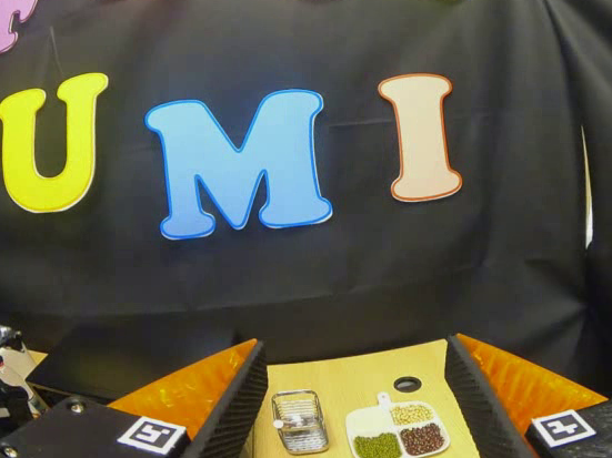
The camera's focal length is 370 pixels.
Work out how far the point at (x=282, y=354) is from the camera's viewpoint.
About 74.5 centimetres from the camera.

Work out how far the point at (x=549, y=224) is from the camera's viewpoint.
About 63.2 centimetres from the camera.

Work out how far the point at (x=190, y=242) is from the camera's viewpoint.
About 68.2 centimetres from the camera.

